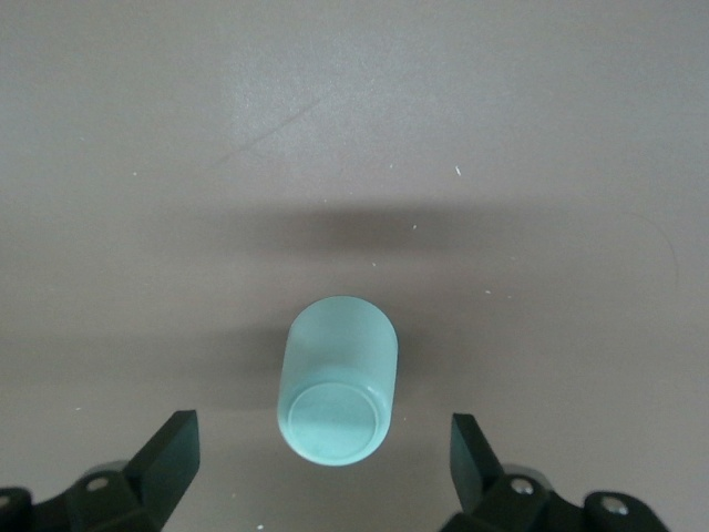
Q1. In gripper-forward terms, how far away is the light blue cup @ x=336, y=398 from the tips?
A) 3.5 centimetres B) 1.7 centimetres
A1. A

